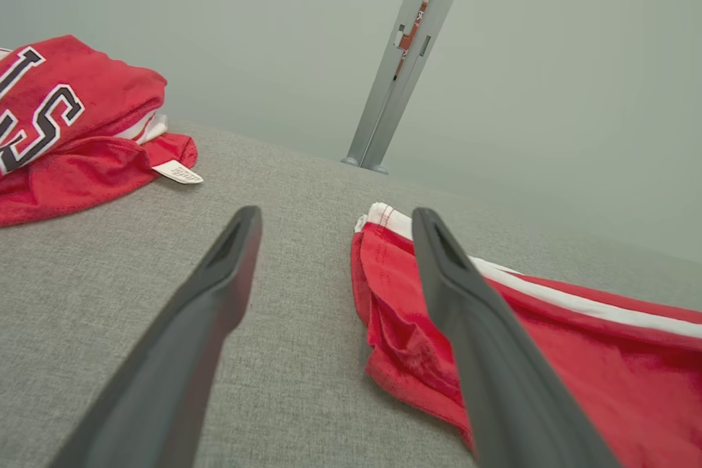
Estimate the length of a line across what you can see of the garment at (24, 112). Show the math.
Physical span: about 10.9 cm
Opposite edges: (14, 50), (42, 218)
Apparent span = sqrt((42 - 14)^2 + (218 - 50)^2) = 170 px
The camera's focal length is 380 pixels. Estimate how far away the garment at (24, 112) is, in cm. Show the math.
Depth = focal length * physical span / apparent span = 380 * 10.9 / 170 = 24.4 cm
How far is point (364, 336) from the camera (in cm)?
23.1
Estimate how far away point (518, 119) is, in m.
0.720
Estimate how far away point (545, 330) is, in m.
0.260
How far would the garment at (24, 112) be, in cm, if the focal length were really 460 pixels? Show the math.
Depth = focal length * physical span / apparent span = 460 * 10.9 / 170 = 29.5 cm
